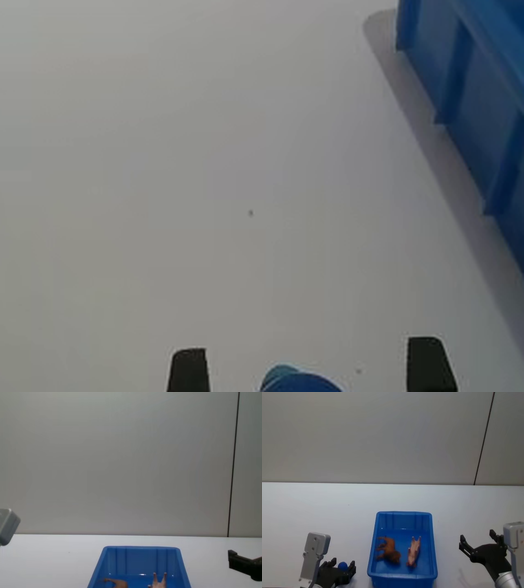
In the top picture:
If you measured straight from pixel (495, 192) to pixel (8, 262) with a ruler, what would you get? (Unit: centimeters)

17 centimeters

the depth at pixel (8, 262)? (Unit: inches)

10 inches

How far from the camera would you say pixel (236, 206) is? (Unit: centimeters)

26 centimeters

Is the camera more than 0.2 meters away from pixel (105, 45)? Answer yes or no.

yes

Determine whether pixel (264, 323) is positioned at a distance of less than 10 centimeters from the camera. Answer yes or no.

no

